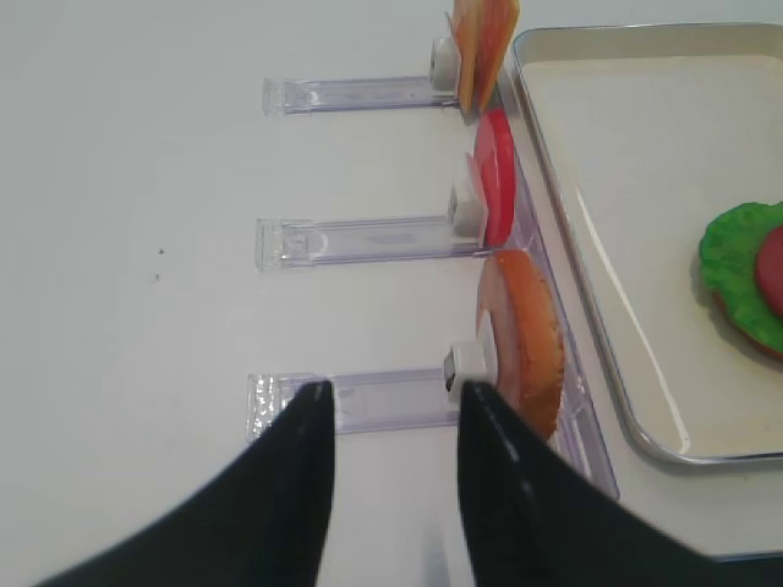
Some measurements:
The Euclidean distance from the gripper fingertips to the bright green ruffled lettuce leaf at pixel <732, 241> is thirty-two centimetres.
